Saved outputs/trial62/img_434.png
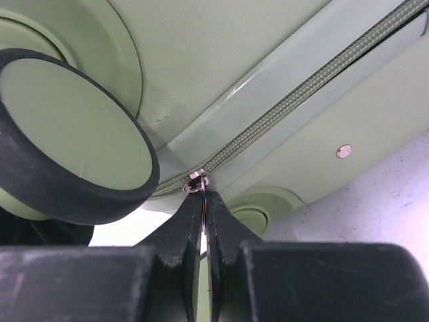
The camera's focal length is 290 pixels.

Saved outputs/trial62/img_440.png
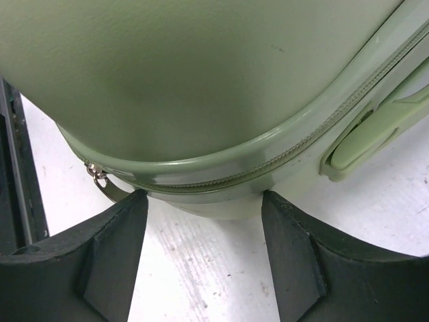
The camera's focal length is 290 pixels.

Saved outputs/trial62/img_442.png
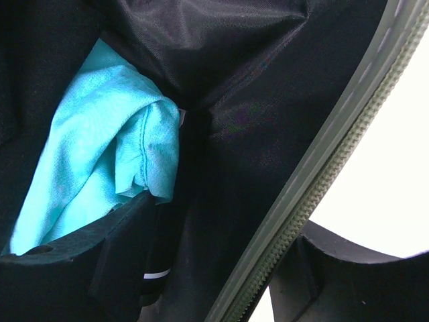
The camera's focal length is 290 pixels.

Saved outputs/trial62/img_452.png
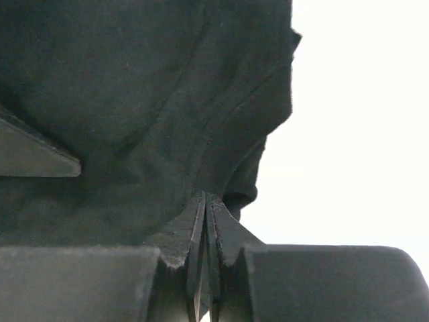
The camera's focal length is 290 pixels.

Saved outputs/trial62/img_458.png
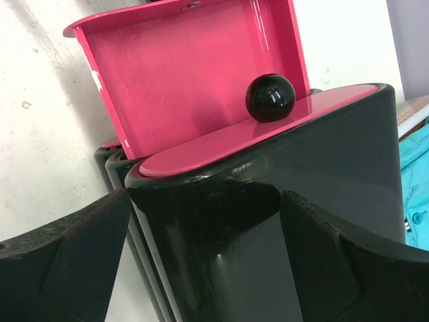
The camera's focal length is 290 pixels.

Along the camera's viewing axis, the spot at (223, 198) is 13 cm out.
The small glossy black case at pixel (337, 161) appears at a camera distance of 17 cm.
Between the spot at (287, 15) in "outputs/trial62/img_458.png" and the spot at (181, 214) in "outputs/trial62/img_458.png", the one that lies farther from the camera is the spot at (287, 15) in "outputs/trial62/img_458.png".
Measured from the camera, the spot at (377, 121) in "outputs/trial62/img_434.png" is 17 cm away.
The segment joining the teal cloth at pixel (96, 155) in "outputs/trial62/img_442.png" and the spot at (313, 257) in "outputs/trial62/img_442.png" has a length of 10 cm.
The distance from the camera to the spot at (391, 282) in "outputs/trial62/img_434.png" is 3 cm.
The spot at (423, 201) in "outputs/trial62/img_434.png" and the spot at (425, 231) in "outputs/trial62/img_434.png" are 2 cm apart.
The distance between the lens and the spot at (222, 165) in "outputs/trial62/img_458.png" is 13 cm.
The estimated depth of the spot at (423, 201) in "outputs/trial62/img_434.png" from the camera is 18 cm.
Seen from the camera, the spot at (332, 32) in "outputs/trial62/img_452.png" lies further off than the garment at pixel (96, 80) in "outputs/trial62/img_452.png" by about 4 cm.
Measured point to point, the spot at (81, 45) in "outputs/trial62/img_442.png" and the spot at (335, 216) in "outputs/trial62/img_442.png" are 19 cm apart.
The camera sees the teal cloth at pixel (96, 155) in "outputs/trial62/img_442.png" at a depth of 13 cm.
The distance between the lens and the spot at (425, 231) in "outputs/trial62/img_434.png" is 17 cm.
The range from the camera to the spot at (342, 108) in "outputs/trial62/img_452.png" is 23 cm.
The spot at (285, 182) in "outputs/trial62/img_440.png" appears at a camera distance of 14 cm.
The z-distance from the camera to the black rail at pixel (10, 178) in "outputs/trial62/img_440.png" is 33 cm.
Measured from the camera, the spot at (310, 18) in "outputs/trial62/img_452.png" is 20 cm away.
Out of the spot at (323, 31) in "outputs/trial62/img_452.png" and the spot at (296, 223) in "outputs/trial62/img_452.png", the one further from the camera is the spot at (296, 223) in "outputs/trial62/img_452.png".
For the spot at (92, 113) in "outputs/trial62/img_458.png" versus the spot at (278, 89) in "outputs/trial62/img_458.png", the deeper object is the spot at (92, 113) in "outputs/trial62/img_458.png".
